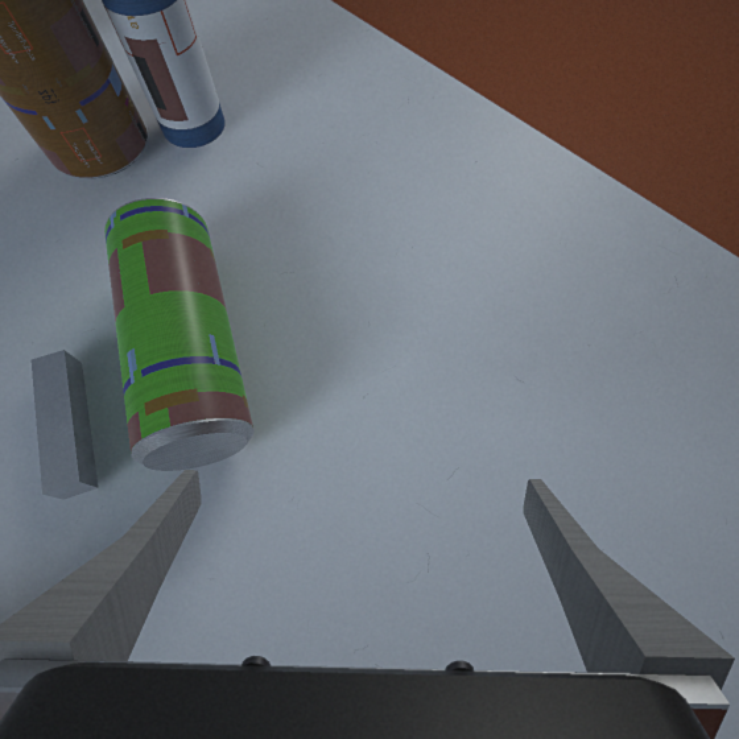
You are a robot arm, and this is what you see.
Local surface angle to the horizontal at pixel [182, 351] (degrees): 18
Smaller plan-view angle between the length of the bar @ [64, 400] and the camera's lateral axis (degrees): 70
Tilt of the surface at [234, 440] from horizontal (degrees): 90
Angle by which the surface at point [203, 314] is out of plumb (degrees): 44
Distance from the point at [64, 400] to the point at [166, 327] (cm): 7.5
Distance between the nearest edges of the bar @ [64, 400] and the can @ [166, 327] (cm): 3.1
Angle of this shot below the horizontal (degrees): 66
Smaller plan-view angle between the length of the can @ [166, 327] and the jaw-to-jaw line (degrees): 71
